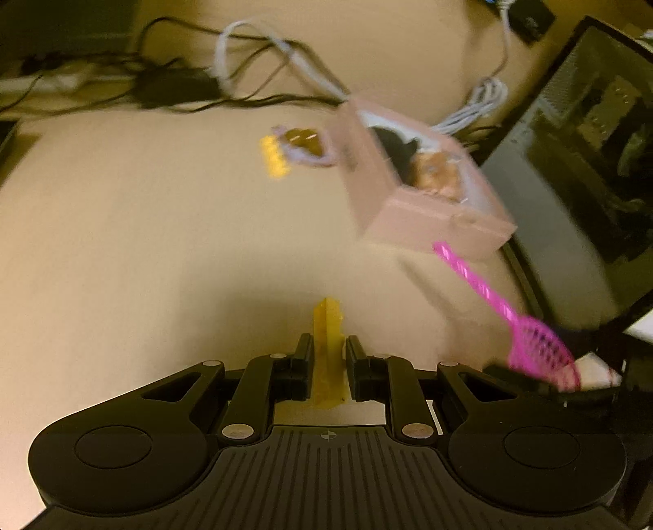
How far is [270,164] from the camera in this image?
0.942 feet

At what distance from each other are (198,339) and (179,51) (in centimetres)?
37.6

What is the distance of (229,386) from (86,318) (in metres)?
0.130

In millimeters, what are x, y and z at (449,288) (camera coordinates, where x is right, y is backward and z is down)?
(128, -305, 18)

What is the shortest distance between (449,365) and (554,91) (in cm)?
49.2

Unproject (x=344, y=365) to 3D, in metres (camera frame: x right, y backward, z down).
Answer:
(0.008, -0.140, 0.045)

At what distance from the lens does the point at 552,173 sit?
1.172 feet

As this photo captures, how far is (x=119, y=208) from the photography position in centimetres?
19.3

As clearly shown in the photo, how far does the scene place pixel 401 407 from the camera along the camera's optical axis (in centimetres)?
7.0

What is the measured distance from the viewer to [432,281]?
0.981 ft

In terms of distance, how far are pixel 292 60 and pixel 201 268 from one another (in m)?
0.315

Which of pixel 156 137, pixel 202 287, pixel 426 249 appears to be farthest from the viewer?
pixel 426 249

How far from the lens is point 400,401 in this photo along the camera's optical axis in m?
0.073

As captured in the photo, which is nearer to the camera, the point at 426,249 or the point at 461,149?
the point at 426,249

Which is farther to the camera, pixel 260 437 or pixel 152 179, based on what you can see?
pixel 152 179

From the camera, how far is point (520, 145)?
417mm

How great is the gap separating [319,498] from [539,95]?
0.530 m

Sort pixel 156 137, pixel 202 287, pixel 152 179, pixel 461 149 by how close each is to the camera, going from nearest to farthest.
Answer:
pixel 202 287, pixel 152 179, pixel 156 137, pixel 461 149

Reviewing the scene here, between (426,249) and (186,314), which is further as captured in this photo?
(426,249)

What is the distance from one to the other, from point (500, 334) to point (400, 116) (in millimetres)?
308

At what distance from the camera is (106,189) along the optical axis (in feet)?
0.644

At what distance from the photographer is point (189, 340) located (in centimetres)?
16.9

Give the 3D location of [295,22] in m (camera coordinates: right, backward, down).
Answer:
(-0.042, -0.301, -0.325)
